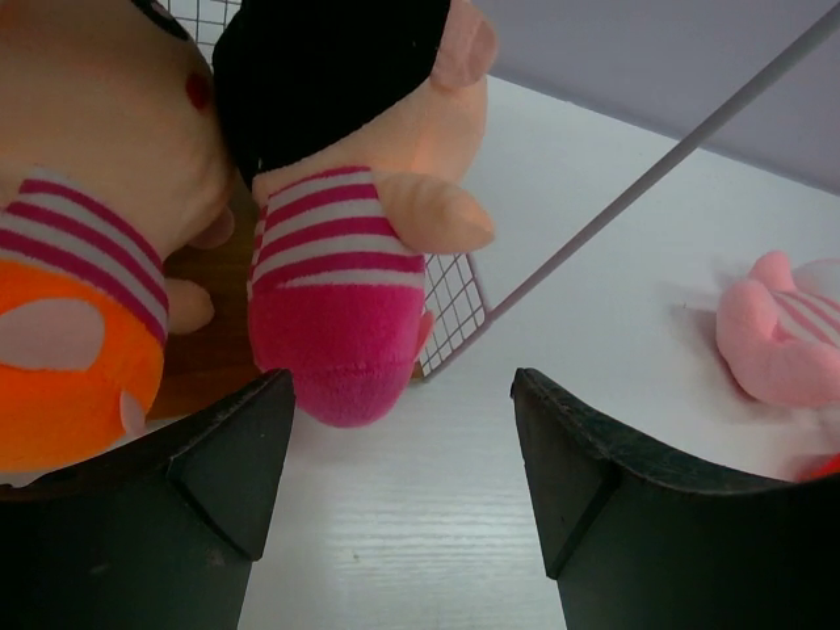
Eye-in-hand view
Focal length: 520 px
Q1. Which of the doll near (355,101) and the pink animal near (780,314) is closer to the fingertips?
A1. doll

